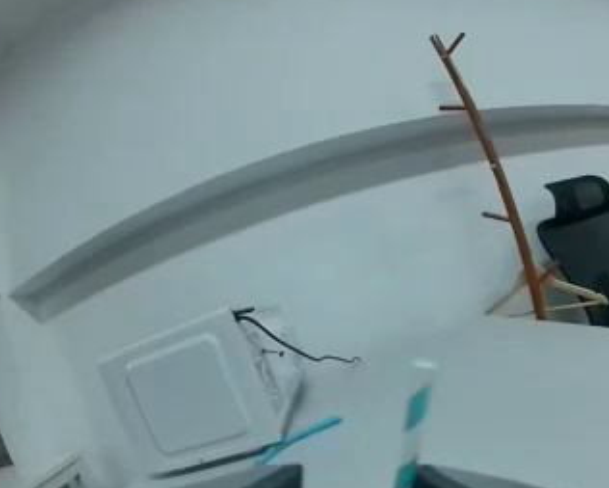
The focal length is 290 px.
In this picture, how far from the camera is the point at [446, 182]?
1097 mm.
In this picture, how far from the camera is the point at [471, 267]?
1023 mm.
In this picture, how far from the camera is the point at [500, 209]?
1063 mm.
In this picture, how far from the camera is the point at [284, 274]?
1065 mm.
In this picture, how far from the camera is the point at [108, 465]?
963 mm.
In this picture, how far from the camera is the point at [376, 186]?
1109 mm.
